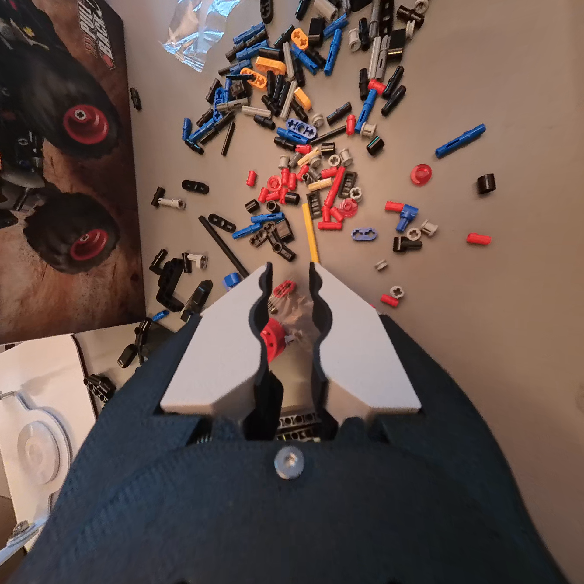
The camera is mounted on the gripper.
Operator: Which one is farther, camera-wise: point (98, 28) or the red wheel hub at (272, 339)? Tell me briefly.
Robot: Point (98, 28), I'd say.
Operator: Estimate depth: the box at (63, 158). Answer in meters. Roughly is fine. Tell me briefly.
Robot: Depth: 0.16 meters.
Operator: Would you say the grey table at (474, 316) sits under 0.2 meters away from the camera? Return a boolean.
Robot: true
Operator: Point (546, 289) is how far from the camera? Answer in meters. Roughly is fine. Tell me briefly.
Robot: I'd say 0.13 meters.
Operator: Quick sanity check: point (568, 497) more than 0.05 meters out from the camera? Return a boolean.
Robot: true
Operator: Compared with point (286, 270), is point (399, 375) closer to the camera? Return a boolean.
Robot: true
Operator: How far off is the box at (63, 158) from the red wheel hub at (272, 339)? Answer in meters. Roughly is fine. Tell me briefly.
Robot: ~0.18 meters
